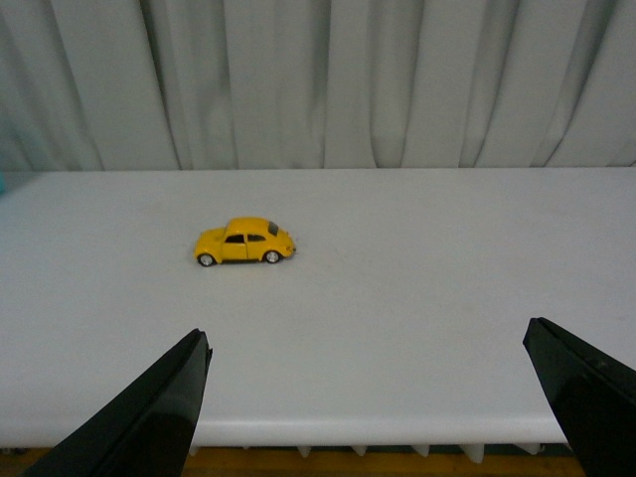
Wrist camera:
(1) From where this photo was taken, how far away is the spot at pixel [577, 331]?
Solution: 381 mm.
(2) From where this photo was taken, how far away is the spot at pixel [229, 354]?
Solution: 362 mm.
(3) From where this photo was taken, how far away is the spot at pixel [574, 41]?
Solution: 574 mm.
